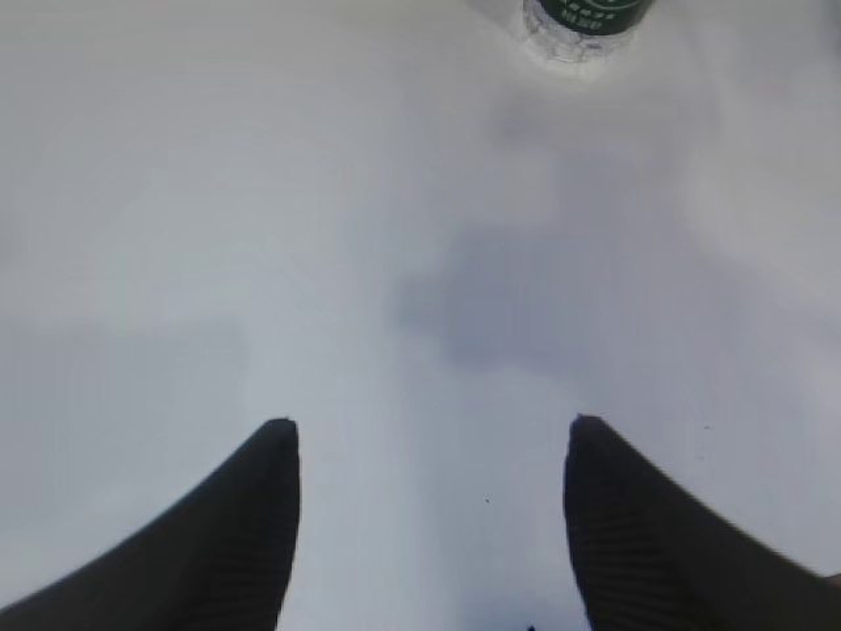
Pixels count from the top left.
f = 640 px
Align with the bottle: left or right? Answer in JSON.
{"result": "right"}
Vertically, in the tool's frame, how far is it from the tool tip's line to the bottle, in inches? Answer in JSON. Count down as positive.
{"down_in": -3.1}
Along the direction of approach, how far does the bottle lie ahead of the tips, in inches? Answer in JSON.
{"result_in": 8.9}
